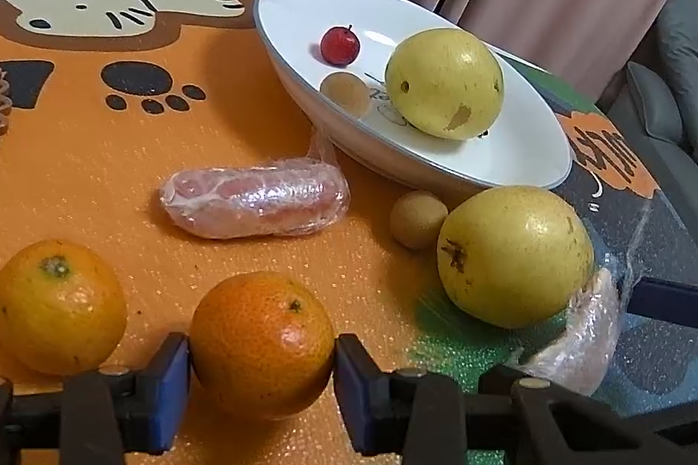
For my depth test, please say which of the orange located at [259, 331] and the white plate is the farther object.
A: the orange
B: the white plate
B: the white plate
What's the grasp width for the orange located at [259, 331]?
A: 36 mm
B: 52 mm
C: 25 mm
A: 36 mm
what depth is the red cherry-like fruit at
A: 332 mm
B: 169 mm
A: 332 mm
